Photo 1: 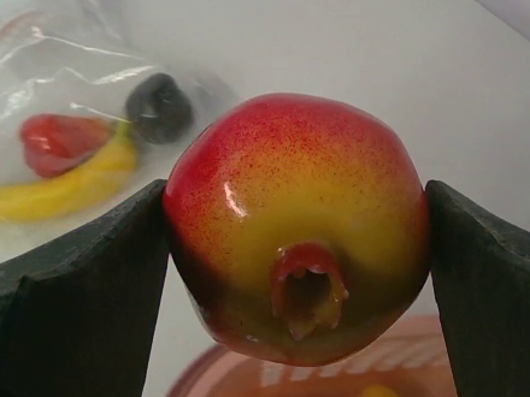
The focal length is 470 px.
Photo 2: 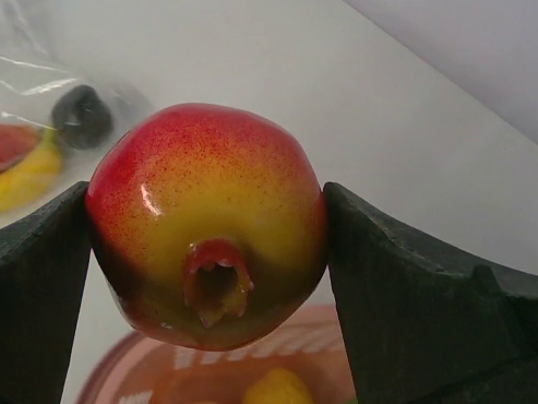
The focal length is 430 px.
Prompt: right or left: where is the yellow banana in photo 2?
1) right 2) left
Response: 2

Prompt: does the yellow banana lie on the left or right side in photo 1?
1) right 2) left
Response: 2

